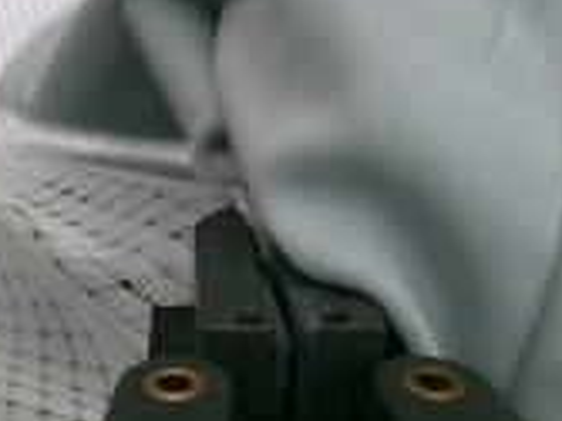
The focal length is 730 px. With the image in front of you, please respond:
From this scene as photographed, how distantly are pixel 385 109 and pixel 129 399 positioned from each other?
0.154ft

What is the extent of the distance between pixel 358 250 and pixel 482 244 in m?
0.01

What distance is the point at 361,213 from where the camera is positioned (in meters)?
0.09

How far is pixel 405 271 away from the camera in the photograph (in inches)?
3.68

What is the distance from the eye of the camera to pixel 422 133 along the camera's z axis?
0.09 metres

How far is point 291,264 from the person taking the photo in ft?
0.30

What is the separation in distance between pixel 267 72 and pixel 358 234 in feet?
0.10

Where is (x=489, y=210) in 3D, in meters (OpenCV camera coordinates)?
(0.024, 0.000, 0.091)

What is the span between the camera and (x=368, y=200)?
9.4 cm

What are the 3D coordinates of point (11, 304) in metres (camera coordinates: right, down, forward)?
(-0.062, 0.022, 0.161)

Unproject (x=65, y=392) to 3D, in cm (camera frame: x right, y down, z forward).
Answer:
(-4.4, 3.7, 14.4)

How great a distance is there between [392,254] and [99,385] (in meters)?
0.08

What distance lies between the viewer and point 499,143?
0.309ft

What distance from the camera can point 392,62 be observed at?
96 mm

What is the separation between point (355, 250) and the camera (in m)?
0.09

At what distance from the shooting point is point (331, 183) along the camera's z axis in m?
0.09
